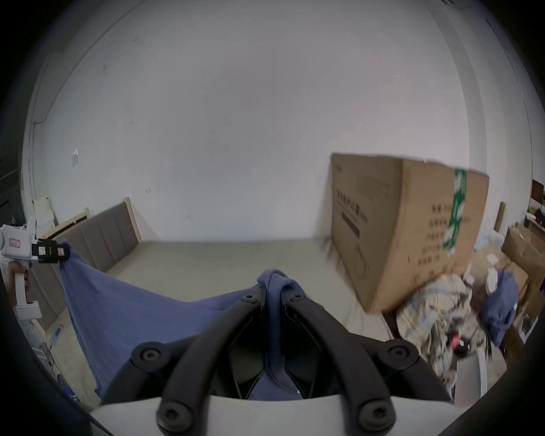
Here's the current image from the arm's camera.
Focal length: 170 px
(1) Could you estimate how far the surface at (x=361, y=324) is from the camera (cm)? Number only.
Solution: 42
(2) Give the 3D distance separating the surface at (x=313, y=87) and the surface at (x=195, y=131). Report lengths in cm. Number only.
Solution: 72
(3) Where along the depth axis is the surface at (x=195, y=131), counting from the camera (cm)? Number only.
Solution: 83
(4) Which is nearer to us in this shot, the surface at (x=313, y=87) or the surface at (x=357, y=183)?
Solution: surface at (x=357, y=183)
(5) Give me the depth of the surface at (x=229, y=240). Report lengths in cm. Number only.
Solution: 106
(6) Tell me if the surface at (x=261, y=109) is nearer to the camera than 120 centimeters.
Solution: yes
(7) How far is the surface at (x=361, y=324) to the surface at (x=209, y=97) (cm)? Number only.
Solution: 128
(8) how far is it the surface at (x=357, y=183) to the surface at (x=229, y=240)
Report lengths in cm. Number only.
Solution: 83
